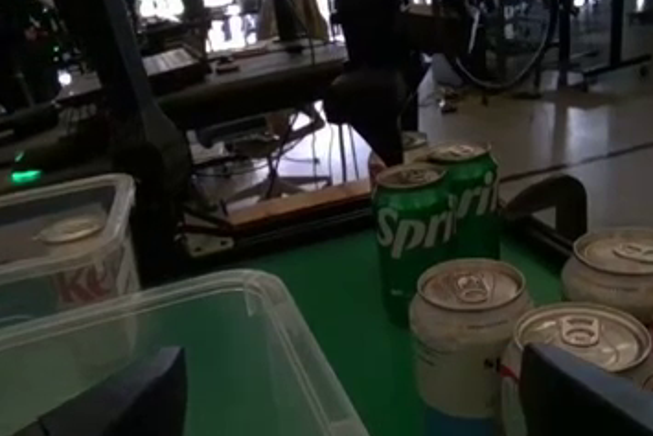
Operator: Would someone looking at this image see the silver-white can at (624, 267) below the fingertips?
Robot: No.
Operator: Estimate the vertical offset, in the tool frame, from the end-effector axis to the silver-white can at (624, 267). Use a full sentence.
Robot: The up/down move of the end effector in its own frame that lines it up with the silver-white can at (624, 267) is 2.0 in down.
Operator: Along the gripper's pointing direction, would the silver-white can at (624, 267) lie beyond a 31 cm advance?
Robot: No
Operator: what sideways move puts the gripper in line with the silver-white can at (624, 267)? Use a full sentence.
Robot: To be in line with the silver-white can at (624, 267), the fingertips should slide 6.4 in right.
